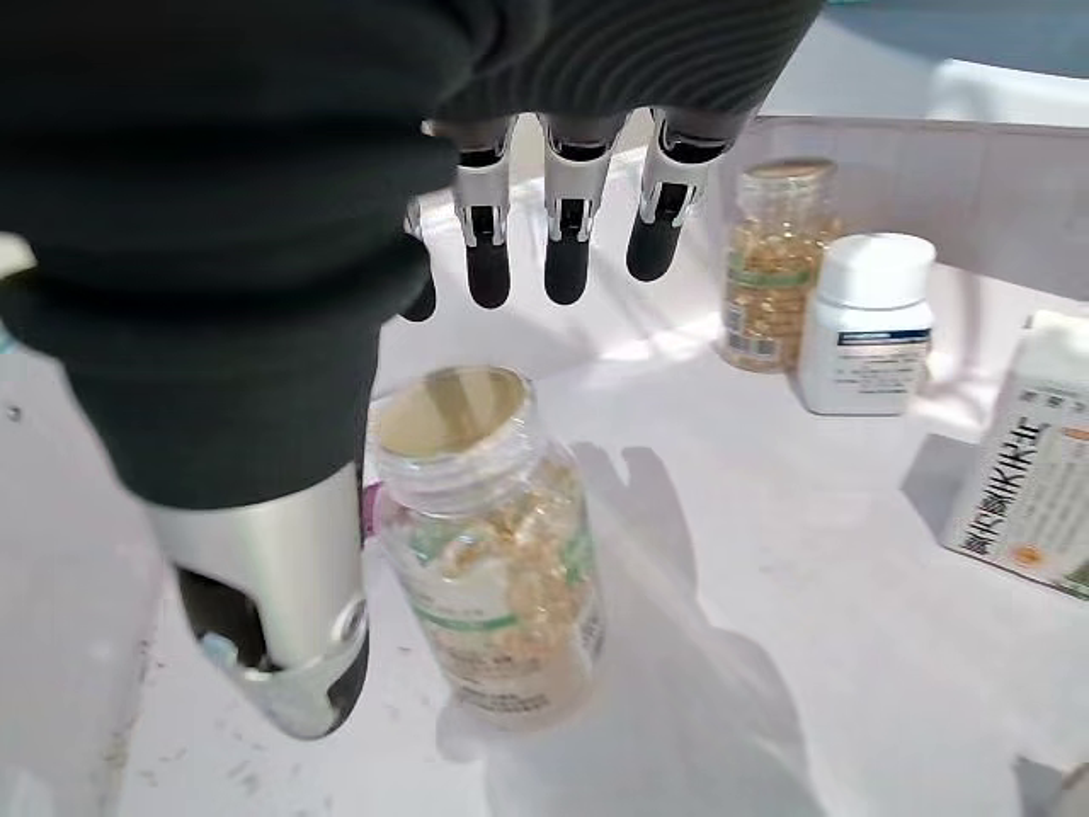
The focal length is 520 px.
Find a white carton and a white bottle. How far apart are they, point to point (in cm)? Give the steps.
White carton: at (1028, 468), depth ≈ 14.2 cm
White bottle: at (870, 325), depth ≈ 20.7 cm
Difference in the image plane ≈ 5.0 cm
Depth difference = 20.7 - 14.2 = 6.5 cm
Distance = sqrt(difference in the image plane^2 + depth difference^2) = sqrt(5.0^2 + 6.5^2) = 8.2 cm
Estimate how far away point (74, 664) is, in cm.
17.3
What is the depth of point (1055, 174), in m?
0.199
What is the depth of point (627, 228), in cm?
26.2
